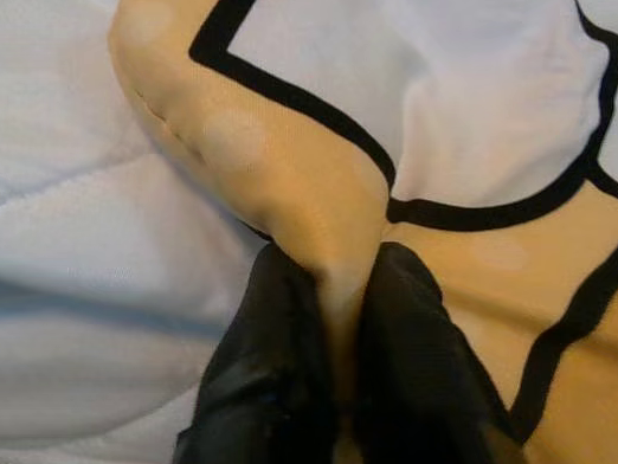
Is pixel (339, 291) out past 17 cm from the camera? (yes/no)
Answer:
No.
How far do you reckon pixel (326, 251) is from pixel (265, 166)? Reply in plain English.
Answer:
I'd say 1.6 cm.
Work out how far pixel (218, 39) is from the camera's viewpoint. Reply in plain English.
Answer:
About 9.5 cm.
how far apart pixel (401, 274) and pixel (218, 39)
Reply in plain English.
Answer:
It's about 5.9 cm.
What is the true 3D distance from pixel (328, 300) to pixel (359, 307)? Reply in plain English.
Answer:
That's roughly 0.5 cm.
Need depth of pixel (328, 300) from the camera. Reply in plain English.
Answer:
Somewhere near 7.0 cm.
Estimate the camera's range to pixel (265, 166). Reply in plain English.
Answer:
The depth is 7.4 cm.
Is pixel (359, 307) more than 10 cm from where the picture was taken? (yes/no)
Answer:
No.
